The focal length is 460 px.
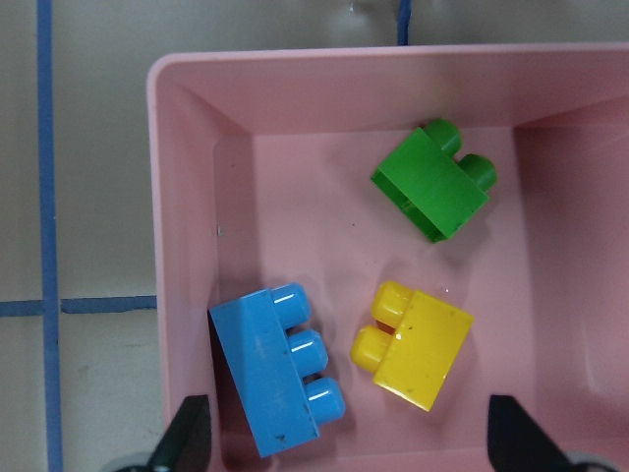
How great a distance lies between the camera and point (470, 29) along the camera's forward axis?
12.82 inches

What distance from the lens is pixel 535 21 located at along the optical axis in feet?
1.075

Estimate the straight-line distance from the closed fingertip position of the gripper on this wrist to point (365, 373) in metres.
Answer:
0.154

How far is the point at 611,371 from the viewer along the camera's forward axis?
316mm

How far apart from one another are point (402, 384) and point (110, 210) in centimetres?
22.3

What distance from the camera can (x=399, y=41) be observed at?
321 mm

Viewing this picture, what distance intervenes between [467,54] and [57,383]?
12.59 inches

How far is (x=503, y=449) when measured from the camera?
0.134 metres

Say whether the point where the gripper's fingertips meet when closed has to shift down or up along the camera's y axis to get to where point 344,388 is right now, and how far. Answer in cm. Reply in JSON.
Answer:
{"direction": "down", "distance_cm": 4.4}

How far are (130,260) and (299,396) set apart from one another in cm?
14.6

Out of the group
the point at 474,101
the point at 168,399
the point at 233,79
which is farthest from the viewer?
the point at 474,101

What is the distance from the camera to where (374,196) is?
0.315 metres

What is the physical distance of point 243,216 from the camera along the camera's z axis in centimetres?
31.0

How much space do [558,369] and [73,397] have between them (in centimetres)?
33.1

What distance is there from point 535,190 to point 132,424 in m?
0.319

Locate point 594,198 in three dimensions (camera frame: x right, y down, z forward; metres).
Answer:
(0.195, -0.028, 0.321)

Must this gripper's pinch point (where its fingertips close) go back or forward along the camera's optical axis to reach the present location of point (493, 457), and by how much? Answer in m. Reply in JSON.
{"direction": "back", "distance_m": 0.019}

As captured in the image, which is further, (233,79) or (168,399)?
(233,79)

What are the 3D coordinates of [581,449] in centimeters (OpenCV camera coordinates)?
(18.2, 14.6, 31.2)

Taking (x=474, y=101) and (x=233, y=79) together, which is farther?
(x=474, y=101)

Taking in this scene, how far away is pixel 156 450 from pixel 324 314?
0.661 feet

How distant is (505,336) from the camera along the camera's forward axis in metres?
0.314

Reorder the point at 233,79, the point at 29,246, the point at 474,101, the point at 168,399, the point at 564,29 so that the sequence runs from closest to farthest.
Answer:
the point at 168,399
the point at 233,79
the point at 474,101
the point at 29,246
the point at 564,29

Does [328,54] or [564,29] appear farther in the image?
[564,29]

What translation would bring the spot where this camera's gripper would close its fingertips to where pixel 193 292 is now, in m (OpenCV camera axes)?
(-0.080, -0.028, 0.087)

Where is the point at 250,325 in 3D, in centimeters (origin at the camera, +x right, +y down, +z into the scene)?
(-4.0, 5.3, 27.3)

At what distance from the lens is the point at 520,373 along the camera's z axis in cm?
31.3
